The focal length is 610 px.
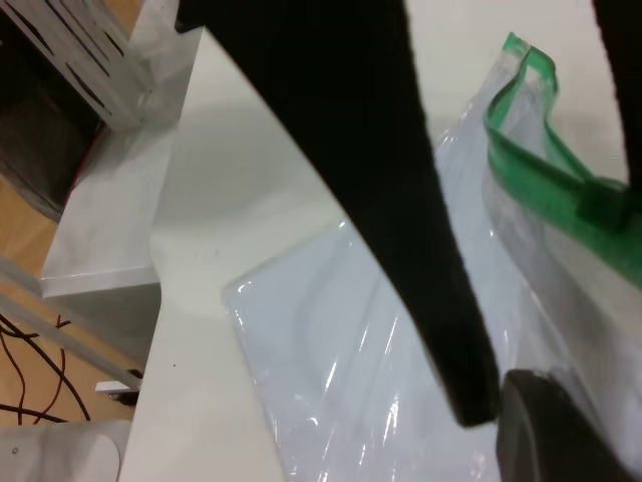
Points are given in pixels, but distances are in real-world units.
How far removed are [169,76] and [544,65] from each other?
84.6 cm

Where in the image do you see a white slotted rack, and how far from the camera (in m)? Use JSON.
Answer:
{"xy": [89, 50], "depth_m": 0.966}

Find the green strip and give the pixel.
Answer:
[543, 176]

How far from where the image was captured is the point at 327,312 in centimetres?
31.3

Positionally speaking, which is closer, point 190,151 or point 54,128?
point 190,151

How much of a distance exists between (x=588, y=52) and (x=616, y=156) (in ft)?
0.243

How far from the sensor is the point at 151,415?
0.334 m

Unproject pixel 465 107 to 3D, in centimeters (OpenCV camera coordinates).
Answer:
(8.6, -7.9, 35.0)

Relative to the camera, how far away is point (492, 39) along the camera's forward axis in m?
0.371

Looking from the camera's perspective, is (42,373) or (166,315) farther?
(42,373)

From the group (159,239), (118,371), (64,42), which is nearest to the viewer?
(159,239)

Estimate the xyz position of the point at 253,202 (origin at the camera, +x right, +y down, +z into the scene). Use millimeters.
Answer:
(-40, -28, 388)

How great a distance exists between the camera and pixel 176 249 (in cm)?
39.7

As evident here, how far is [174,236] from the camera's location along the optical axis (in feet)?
1.326

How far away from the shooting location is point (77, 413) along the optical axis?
1.167 metres

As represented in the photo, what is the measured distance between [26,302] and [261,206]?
67.9cm

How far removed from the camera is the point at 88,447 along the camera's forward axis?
68.5 centimetres

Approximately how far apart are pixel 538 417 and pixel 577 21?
31.4 cm

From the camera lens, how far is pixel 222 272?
0.366 m
